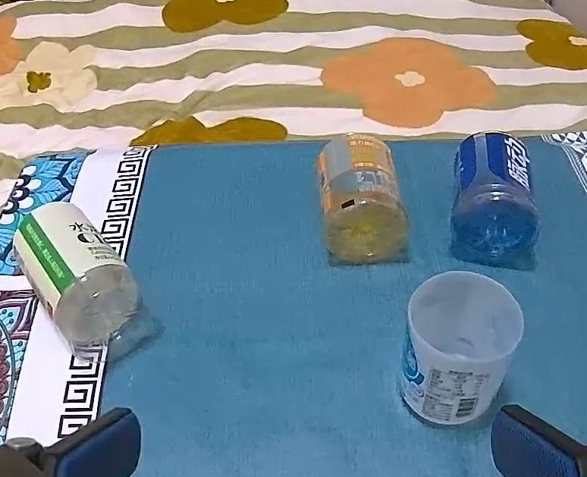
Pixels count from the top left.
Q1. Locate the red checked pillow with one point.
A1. not in the image

Q2. Tell me how far into the scene the spot at pixel 300,145 sits, measured from the camera. (in millimeters) Leave out the unit.
A2. 502

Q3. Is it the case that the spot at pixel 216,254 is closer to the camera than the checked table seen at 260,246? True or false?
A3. not in view

Q4. Is the spot at pixel 25,7 farther from the camera than the spot at pixel 1,89? True or false?
A4. true

Q5. i need the depth for the blue cloth seen at 266,365
(in millimeters) Leave out the unit.
A5. 347

